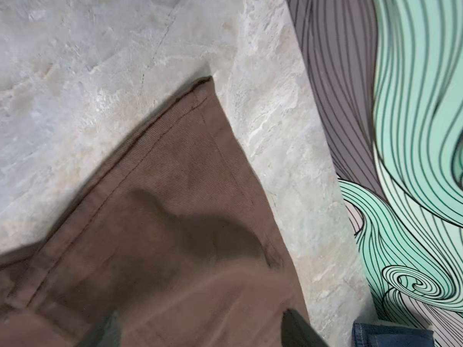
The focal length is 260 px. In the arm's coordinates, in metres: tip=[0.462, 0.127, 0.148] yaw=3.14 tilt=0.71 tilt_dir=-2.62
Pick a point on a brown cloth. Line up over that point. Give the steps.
Brown cloth: pixel (219, 285)
Going straight down, the gripper lands at: (94, 223)
Offset right in the picture ≈ 0.132 m
Offset up in the picture ≈ -0.095 m
Picture right, in the arm's axes = (cos(yaw), sin(yaw)) = (cos(3.14), sin(3.14)) = (-1.000, 0.002)
Picture up, in the arm's axes = (-sin(yaw), cos(yaw)) = (-0.002, -1.000)
Move = offset right × picture right + offset up × picture up = 0.132 × (-1.000, 0.002) + (-0.095) × (-0.002, -1.000) = (-0.132, 0.095) m
Target = tip + move = (0.462, 0.127) + (-0.132, 0.095) = (0.330, 0.222) m
Length of the move = √((-0.132)² + 0.095²) = 0.163 m
Lined up before the move (within 0.02 m)? 0.163 ≥ 0.02, so no
